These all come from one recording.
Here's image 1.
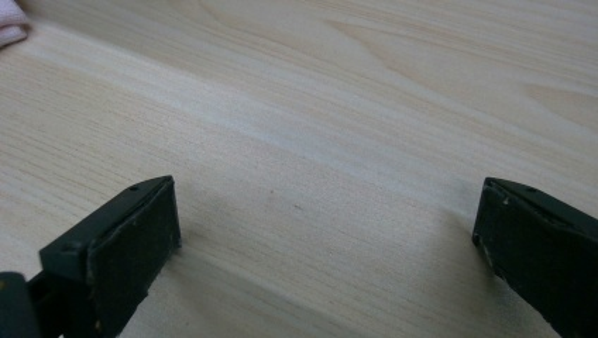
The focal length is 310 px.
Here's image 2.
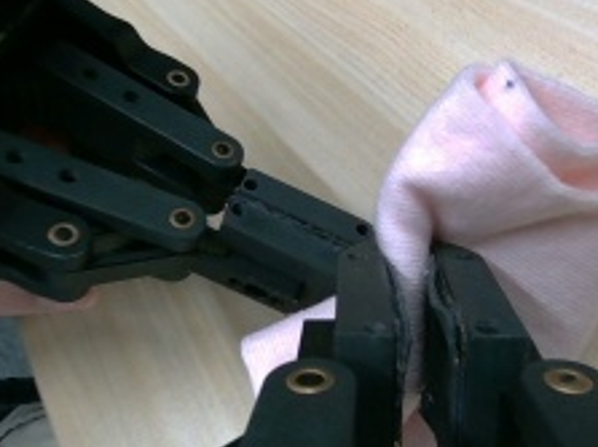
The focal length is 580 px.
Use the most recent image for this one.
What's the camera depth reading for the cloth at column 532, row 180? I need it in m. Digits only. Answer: 0.084
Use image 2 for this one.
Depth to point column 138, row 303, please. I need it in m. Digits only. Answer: 0.182
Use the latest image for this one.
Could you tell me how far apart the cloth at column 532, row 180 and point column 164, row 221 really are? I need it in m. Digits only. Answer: 0.072
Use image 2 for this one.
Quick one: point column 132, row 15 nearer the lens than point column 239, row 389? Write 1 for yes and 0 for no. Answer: 0
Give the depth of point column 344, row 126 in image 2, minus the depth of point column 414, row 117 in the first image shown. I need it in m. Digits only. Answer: 0.065
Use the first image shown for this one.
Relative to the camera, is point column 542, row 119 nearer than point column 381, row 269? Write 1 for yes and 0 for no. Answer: 0
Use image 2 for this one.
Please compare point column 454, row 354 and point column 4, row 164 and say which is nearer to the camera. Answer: point column 454, row 354
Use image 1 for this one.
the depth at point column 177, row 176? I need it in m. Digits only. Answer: 0.111
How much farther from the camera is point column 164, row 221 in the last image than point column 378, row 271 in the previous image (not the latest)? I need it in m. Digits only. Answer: 0.023
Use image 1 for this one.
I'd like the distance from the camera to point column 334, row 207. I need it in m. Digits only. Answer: 0.107
